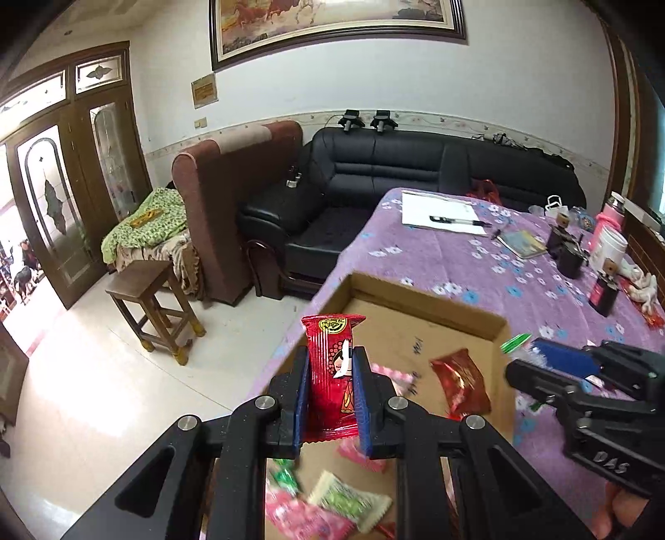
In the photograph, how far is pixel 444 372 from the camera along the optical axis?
0.221 meters

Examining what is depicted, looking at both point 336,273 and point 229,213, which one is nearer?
point 336,273

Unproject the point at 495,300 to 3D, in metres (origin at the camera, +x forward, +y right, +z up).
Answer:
(0.311, 0.240, -0.019)

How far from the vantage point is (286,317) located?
1.392 m

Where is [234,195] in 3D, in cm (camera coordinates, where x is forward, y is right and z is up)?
(116.9, -47.4, 45.9)

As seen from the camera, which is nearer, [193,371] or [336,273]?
[336,273]

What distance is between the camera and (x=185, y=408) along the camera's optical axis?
3.139 feet

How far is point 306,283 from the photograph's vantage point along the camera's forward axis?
1335mm

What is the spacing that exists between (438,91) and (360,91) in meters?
0.506

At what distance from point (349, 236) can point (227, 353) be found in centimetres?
84.9

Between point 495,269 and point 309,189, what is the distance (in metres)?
1.248

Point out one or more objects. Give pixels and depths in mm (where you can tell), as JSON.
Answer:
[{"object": "black leather sofa", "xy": [395, 166], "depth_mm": 1303}, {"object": "wooden stool", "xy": [154, 308]}, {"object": "crinkled red packet", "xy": [461, 384], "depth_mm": 199}, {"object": "red snack packet", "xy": [333, 374], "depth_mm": 109}, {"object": "shallow cardboard box", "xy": [420, 299], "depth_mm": 279}]

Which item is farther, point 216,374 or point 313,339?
point 216,374

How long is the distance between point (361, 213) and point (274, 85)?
1219 mm

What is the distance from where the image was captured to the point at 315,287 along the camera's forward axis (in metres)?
1.324

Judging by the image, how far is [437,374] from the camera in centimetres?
22.9

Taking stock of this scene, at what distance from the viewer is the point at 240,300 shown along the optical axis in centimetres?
150.6

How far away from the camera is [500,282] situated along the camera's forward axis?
34.1 centimetres
